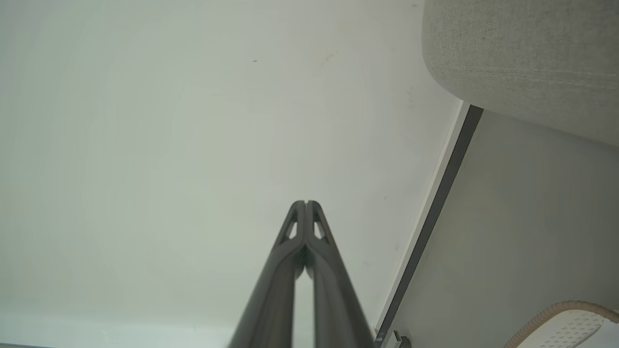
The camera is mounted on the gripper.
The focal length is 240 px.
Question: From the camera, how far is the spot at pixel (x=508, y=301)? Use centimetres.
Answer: 50.9 centimetres

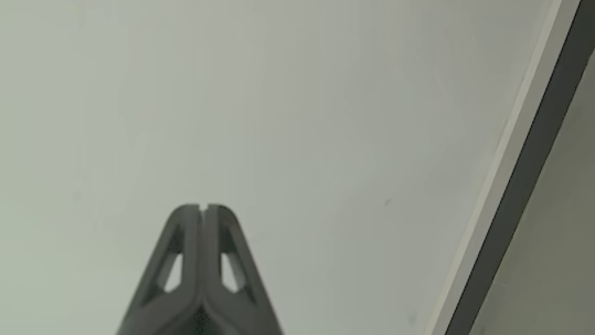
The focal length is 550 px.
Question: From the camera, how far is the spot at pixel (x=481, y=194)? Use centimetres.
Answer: 78.8 centimetres

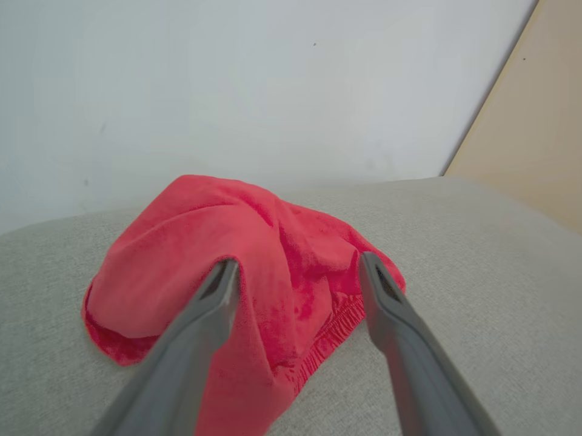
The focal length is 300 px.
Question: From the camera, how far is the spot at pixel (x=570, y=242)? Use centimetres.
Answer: 47.0 centimetres

